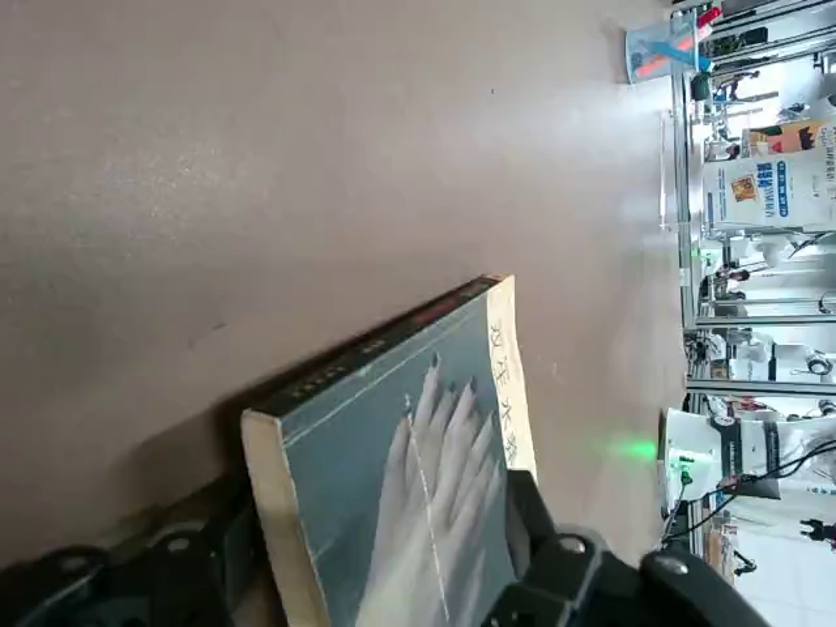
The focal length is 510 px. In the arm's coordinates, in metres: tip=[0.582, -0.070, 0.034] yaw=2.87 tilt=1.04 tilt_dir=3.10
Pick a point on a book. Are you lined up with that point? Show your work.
Book: at (382, 451)
Going straight down, the gripper lands at: (375, 482)
Gap right in the image ≈ 0.005 m
Gap up in the image ≈ 0.009 m
Image right, in the arm's axes = (cos(yaw), sin(yaw)) = (cos(2.87), sin(2.87)) = (-0.963, 0.268)
Image up, in the arm's axes = (-sin(yaw), cos(yaw)) = (-0.268, -0.963)
Move = gap right × image right + gap up × image up = 0.005 × (-0.963, 0.268) + 0.009 × (-0.268, -0.963) = (-0.007, -0.007) m
New position = tip + move = (0.582, -0.070) + (-0.007, -0.007) = (0.575, -0.077) m
Distance to move = √((-0.007)² + (-0.007)²) = 0.010 m
Lined up (within 0.02 m)? 0.010 < 0.02, so yes
